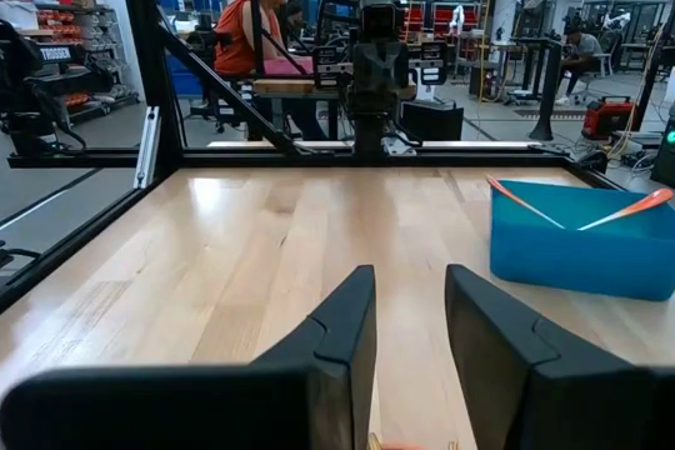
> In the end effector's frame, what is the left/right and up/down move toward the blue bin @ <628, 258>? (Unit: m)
right by 0.225 meters, down by 0.103 meters
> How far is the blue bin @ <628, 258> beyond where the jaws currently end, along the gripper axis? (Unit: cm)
24.2 centimeters
